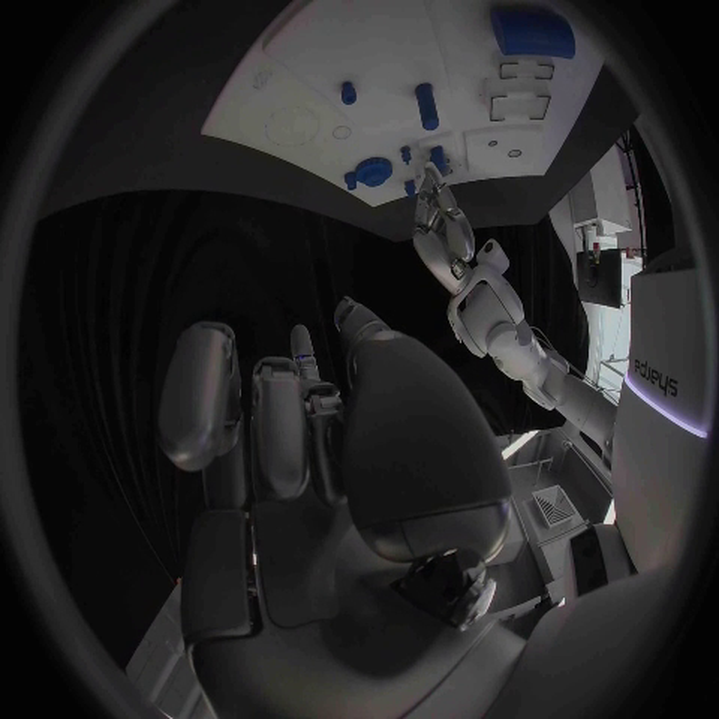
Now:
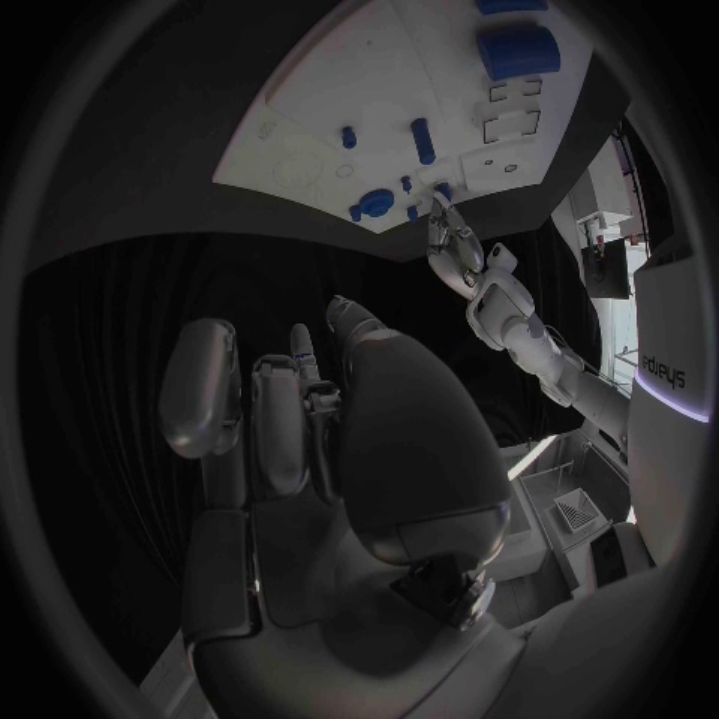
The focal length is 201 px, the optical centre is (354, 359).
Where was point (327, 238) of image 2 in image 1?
[319, 207]
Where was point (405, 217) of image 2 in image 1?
[402, 192]
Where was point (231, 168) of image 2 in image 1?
[222, 119]
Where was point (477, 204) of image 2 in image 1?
[476, 188]
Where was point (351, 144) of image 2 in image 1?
[350, 100]
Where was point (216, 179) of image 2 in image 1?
[205, 130]
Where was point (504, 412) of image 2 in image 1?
[488, 402]
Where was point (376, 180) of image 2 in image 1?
[375, 146]
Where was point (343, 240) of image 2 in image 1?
[336, 210]
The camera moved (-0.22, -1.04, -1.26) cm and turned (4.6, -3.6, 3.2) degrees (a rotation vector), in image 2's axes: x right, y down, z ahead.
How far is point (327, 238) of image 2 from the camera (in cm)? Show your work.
In image 1: (319, 207)
Lens distortion: too large to triangulate
Depth by eye ≈ 44.4 cm
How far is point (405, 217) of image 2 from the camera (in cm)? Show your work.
In image 1: (402, 192)
Lens distortion: too large to triangulate
Depth by eye ≈ 40.0 cm
